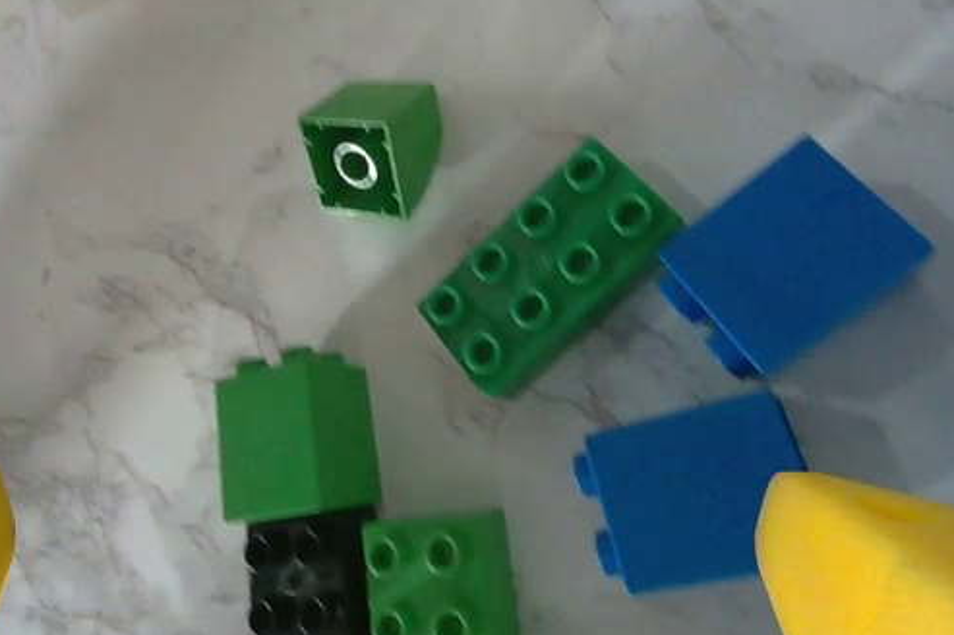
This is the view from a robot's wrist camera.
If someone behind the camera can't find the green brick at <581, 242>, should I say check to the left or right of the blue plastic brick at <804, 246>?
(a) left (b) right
(a) left

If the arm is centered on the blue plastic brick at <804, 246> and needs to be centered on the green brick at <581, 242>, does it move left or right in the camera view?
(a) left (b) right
(a) left

